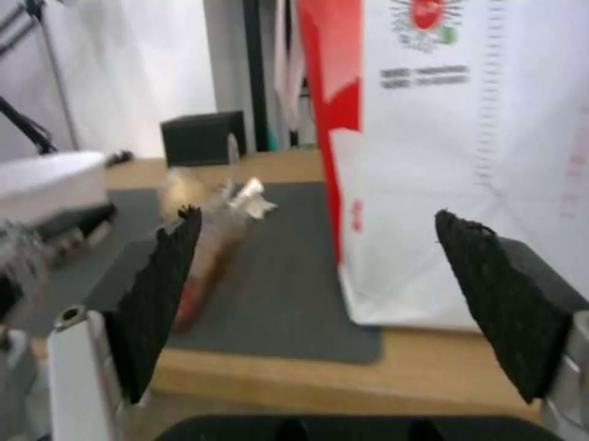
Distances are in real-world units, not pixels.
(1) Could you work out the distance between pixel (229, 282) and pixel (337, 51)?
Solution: 8.7 inches
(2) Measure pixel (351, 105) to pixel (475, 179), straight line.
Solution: 3.9 inches
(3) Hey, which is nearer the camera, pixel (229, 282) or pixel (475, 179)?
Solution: pixel (475, 179)
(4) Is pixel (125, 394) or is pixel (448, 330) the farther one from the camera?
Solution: pixel (448, 330)
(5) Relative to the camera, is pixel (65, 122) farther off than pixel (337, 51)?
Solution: yep
